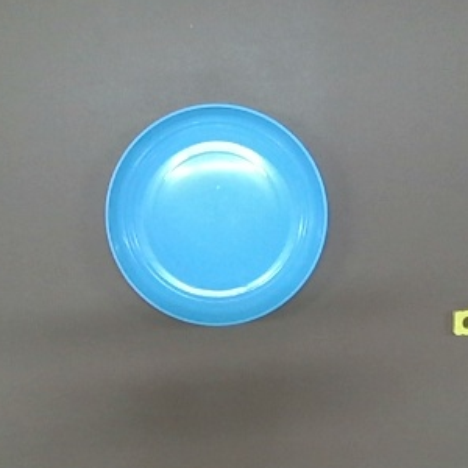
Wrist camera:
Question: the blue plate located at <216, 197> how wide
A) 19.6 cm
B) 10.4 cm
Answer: A) 19.6 cm

